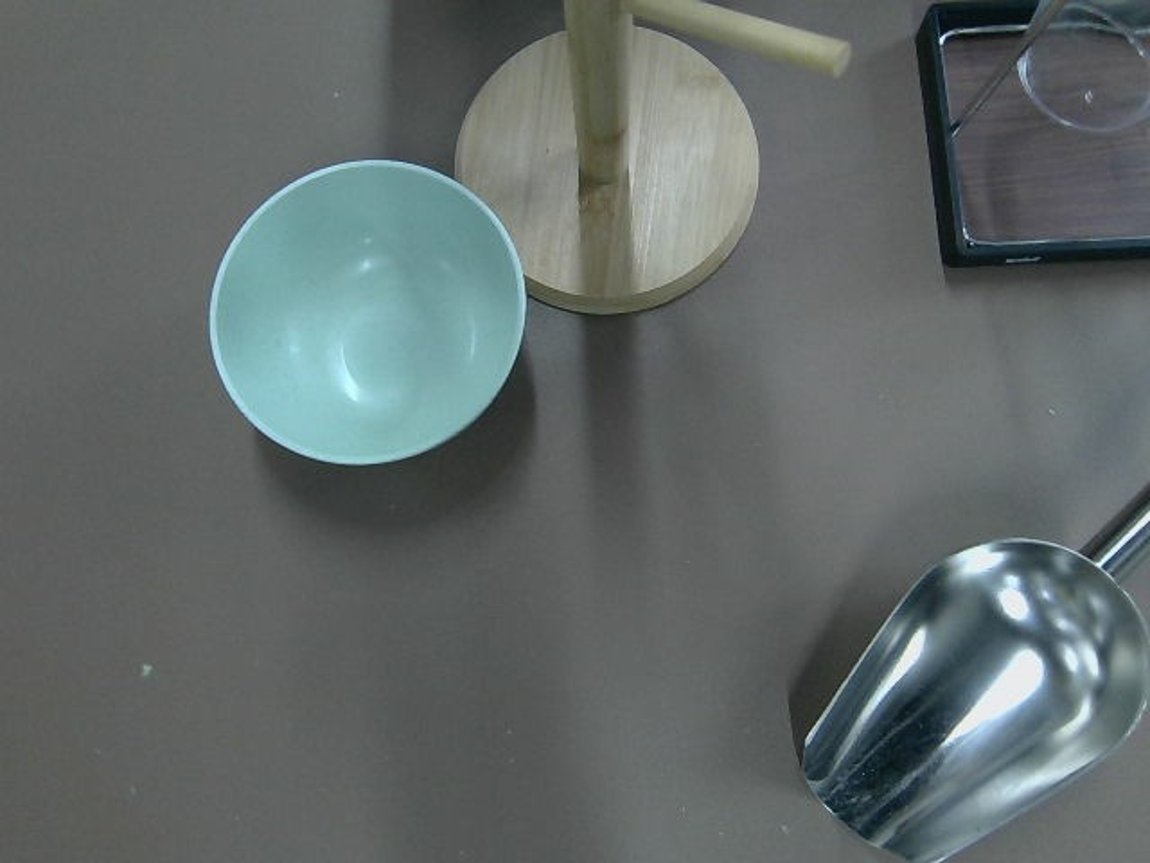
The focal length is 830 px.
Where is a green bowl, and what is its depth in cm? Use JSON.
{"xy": [369, 297], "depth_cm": 40.1}
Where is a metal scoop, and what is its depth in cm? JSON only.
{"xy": [1003, 678], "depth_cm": 34.7}
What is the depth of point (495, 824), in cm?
36.6
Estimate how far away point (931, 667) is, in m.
0.349
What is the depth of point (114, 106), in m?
0.439
